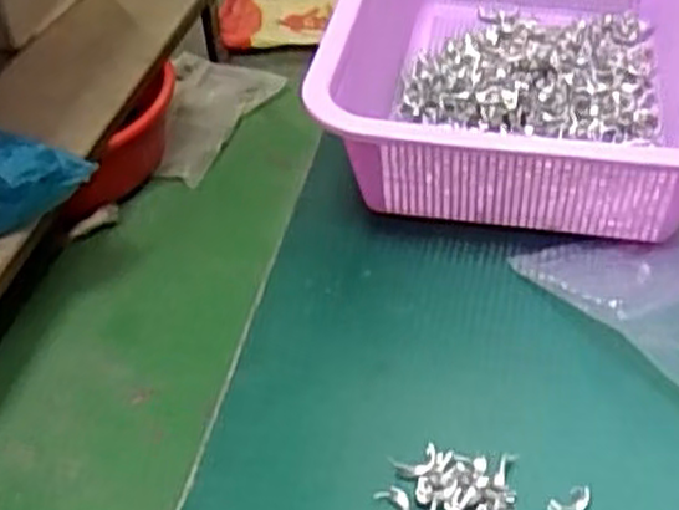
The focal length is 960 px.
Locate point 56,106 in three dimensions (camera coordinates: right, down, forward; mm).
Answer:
(-443, -234, 1529)

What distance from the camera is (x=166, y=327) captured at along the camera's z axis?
58.15 inches

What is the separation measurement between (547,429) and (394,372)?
0.250 ft

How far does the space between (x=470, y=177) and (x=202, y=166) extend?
4.048ft

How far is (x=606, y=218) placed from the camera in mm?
503

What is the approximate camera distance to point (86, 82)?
1579 mm

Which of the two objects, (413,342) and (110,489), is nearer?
(413,342)

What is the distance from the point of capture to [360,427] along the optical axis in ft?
1.38

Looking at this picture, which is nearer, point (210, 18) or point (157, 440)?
point (157, 440)

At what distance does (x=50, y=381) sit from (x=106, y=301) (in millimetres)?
175

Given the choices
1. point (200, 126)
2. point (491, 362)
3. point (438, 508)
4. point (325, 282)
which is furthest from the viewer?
point (200, 126)

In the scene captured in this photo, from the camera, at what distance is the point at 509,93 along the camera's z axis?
54.0 cm

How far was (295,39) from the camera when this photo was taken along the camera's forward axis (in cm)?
198.2

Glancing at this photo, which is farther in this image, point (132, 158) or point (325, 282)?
point (132, 158)

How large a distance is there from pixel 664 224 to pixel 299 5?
168.4 centimetres

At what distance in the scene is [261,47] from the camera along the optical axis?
1.99m

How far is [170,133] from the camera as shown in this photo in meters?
1.76

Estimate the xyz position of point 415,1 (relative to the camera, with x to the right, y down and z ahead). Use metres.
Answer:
(0.055, -0.180, 0.678)

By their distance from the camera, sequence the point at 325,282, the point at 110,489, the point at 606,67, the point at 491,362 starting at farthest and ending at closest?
the point at 110,489, the point at 606,67, the point at 325,282, the point at 491,362

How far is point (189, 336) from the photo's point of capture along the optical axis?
1.46 metres

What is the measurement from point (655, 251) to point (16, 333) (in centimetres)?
121.8

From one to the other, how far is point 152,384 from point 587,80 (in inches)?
38.32

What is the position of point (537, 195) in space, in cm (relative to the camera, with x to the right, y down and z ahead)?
(10.6, -3.2, 50.8)
